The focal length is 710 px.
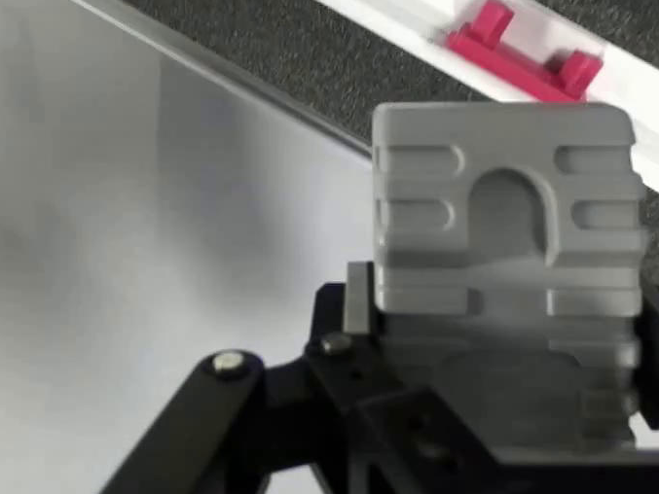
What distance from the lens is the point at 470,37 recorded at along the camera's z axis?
68.3cm

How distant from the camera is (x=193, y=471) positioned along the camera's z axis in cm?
9.8

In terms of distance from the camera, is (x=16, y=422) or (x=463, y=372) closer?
(x=463, y=372)

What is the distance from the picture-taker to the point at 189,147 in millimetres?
504

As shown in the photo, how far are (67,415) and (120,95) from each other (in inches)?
9.40

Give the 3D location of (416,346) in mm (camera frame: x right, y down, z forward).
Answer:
(18, 21, 147)

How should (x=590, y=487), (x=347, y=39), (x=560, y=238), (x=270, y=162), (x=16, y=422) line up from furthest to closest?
(x=347, y=39) > (x=270, y=162) > (x=16, y=422) > (x=560, y=238) > (x=590, y=487)

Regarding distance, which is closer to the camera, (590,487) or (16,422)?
(590,487)

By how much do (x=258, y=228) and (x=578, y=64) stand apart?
1.224 ft

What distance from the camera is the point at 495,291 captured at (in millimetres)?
145

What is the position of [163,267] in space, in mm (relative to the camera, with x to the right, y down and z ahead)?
(-101, 13, 443)

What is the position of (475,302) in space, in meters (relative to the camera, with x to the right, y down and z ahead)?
(0.030, 0.011, 0.145)

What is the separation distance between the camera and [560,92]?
67.3 cm

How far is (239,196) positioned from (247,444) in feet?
1.261

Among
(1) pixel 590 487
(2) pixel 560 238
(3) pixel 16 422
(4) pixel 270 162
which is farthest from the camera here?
(4) pixel 270 162

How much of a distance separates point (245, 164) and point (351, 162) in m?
0.082

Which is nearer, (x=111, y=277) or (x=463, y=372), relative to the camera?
(x=463, y=372)

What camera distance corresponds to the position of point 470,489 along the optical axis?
8.7cm

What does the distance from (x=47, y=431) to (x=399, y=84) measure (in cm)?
135.8

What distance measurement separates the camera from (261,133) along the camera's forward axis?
20.87 inches

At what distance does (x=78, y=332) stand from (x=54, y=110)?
0.171m

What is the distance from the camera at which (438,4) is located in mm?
711

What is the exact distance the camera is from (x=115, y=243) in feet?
1.457
